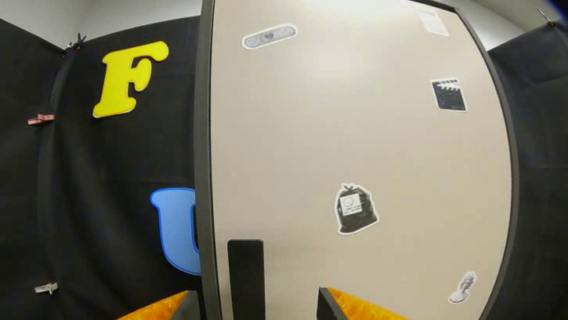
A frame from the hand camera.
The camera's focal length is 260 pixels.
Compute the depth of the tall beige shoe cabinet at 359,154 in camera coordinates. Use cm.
around 23.2 cm

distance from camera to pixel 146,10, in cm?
around 75.3 cm

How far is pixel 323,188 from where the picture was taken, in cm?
around 22.8 cm

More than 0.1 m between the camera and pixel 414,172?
yes

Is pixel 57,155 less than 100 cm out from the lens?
yes

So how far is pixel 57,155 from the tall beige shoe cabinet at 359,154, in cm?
around 88.1 cm

